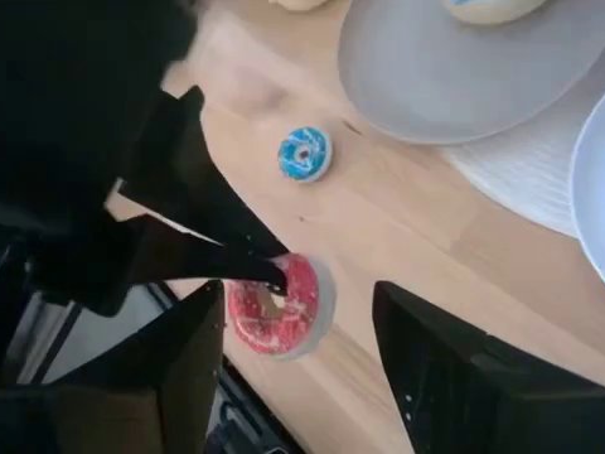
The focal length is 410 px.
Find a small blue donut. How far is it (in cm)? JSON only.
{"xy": [304, 150], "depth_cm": 35.4}
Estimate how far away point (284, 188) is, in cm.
37.9
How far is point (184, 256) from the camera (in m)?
0.136
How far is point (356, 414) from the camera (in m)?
0.305
